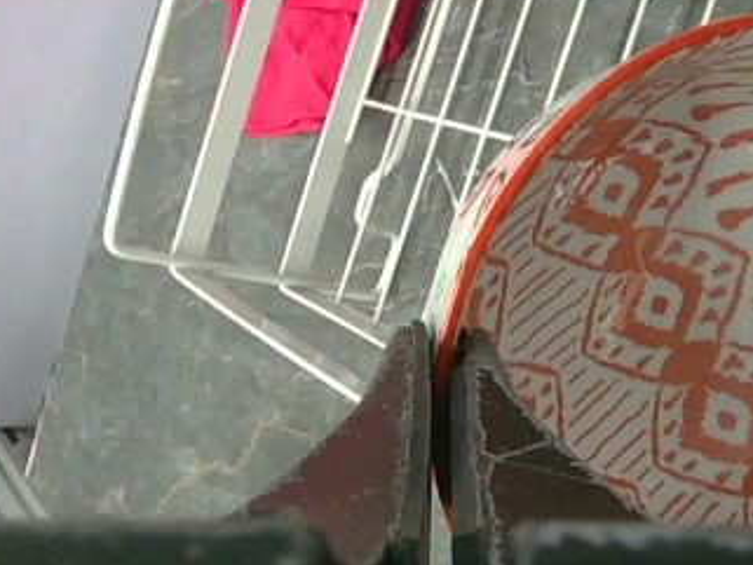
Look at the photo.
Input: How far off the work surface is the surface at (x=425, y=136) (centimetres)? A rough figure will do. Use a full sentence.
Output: Measured up from the work surface, the surface at (x=425, y=136) is at 0 cm.
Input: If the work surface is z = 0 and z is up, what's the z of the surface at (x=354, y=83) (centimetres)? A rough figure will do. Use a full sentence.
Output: Relative to the work surface, the height of the surface at (x=354, y=83) is 5 cm.
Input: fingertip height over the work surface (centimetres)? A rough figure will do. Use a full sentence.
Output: To bring its tips level with the work surface, the hand must descend 17 cm.
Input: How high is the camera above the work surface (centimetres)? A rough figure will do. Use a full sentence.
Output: The camera is 28 cm above the work surface.
